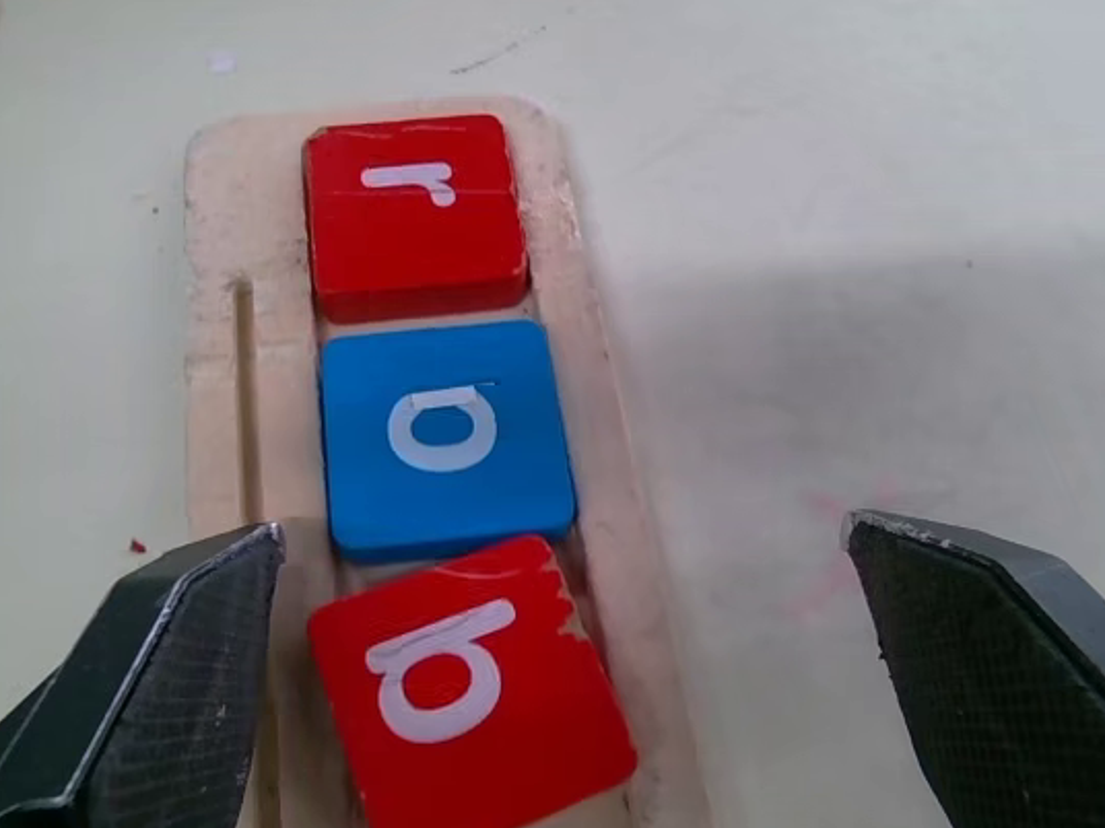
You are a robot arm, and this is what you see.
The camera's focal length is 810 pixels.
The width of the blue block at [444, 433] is 3.1 cm.
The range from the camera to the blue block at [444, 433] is 10.5 cm.
